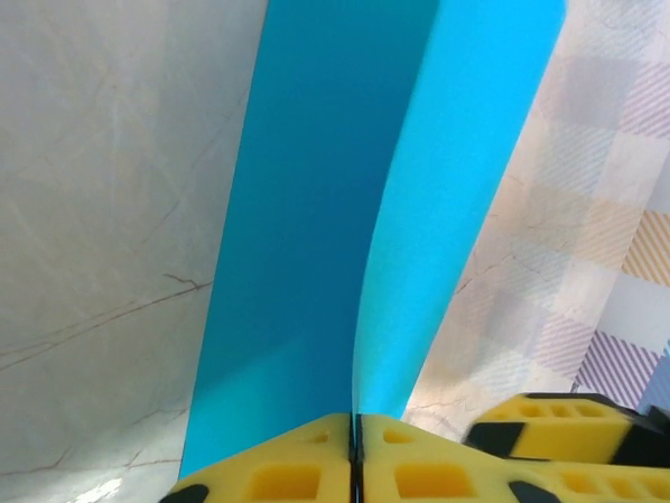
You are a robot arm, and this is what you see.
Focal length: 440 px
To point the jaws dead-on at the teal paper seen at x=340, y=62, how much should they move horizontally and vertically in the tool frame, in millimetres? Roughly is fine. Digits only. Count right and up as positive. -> -3, 71
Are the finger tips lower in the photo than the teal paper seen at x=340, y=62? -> yes
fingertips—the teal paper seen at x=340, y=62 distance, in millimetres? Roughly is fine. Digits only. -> 73
